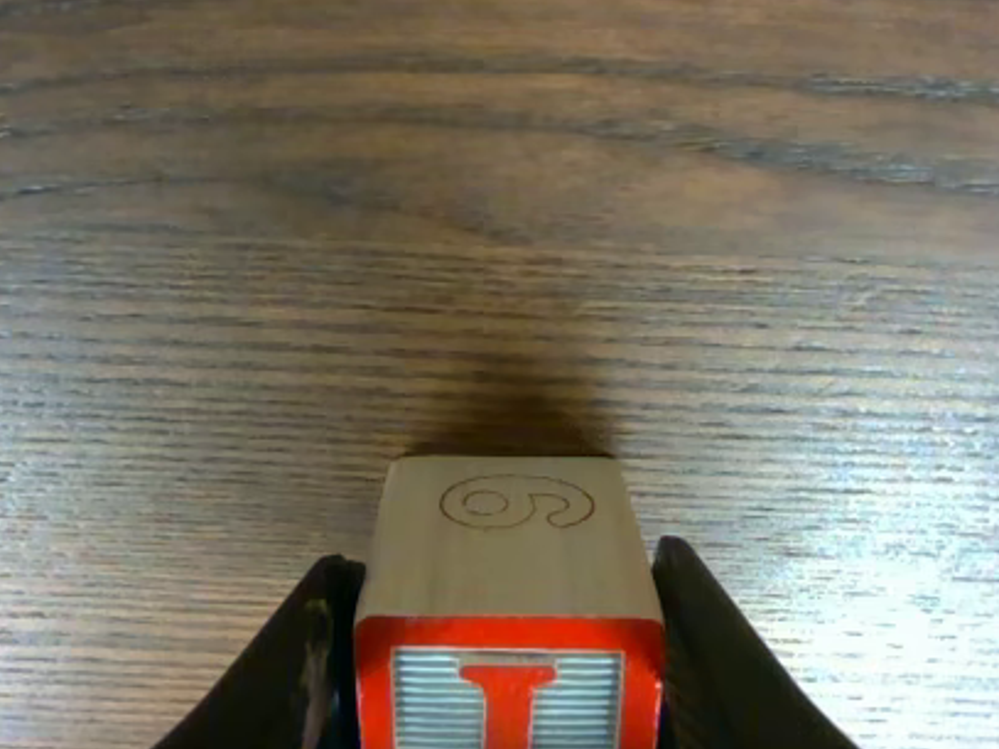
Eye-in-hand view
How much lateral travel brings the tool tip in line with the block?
Compared with the fingertips, the block sits off to the side by 0.003 m to the right.
